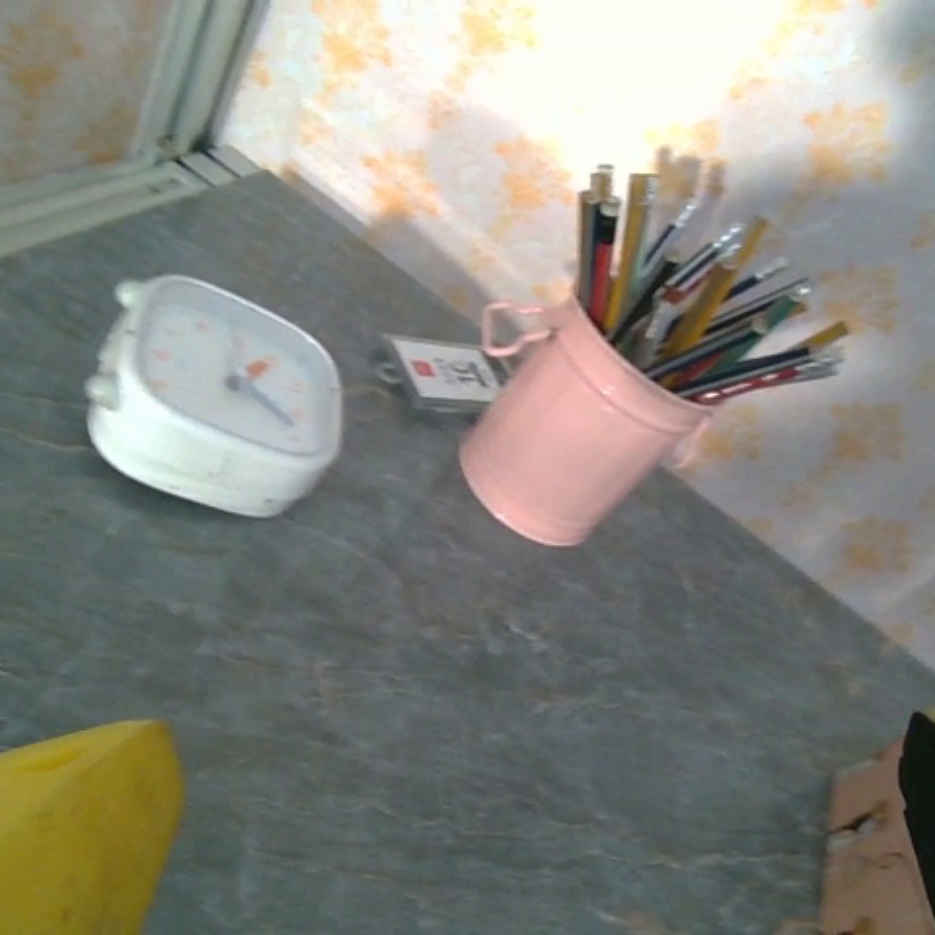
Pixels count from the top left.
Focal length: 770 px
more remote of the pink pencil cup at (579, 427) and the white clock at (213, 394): pink pencil cup
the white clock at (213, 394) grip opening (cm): 9
